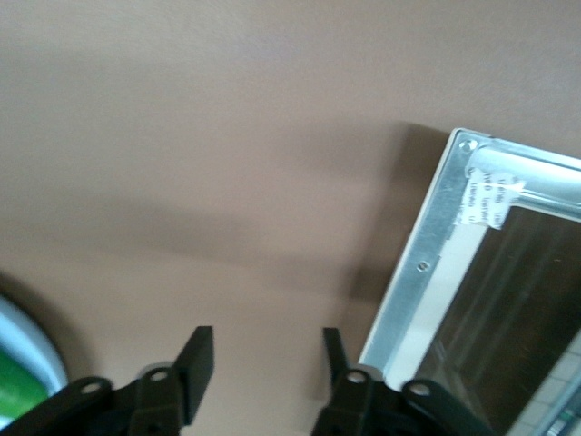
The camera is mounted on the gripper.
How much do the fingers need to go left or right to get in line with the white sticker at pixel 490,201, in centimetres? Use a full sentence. The lateral move that lines the hand up with the white sticker at pixel 490,201 is 12.5 centimetres right.
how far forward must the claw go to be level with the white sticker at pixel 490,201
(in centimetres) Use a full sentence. In the pointing direction, the distance still to close between the jaws and the white sticker at pixel 490,201 is 5.8 centimetres.
